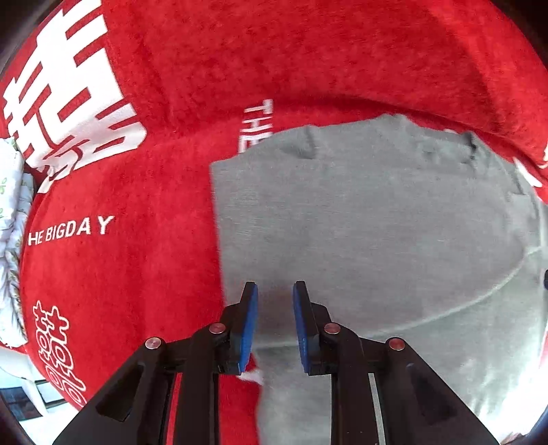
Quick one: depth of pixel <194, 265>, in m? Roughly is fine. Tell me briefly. It's 0.18 metres away.
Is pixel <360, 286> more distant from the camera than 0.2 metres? no
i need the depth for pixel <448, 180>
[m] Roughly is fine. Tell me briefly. Around 0.17 metres.
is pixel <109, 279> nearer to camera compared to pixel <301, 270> no
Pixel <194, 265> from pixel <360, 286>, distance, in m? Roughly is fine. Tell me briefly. Roughly 0.14 metres in a straight line.
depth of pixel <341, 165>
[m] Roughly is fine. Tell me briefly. Maybe 0.18 metres.
